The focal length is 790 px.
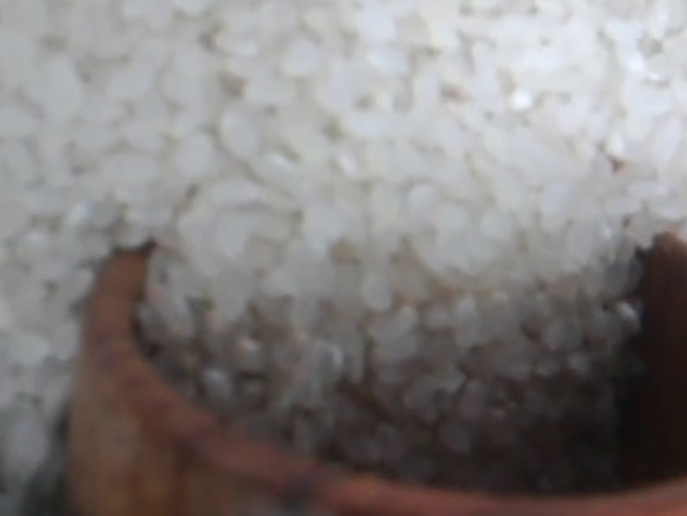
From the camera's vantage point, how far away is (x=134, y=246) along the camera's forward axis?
8.8 centimetres

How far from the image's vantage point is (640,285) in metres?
0.106

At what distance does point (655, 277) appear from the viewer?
4.07 inches

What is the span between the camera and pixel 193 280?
89mm

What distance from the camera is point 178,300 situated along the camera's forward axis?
0.088m

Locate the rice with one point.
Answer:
[372,136]

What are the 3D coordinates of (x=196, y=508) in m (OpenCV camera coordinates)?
(-0.011, 0.019, 0.061)

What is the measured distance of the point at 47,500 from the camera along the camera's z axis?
0.080 metres

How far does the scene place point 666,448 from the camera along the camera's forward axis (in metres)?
0.100

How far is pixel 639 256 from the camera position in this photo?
0.348ft

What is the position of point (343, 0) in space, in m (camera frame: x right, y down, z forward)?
(0.000, -0.032, 0.099)
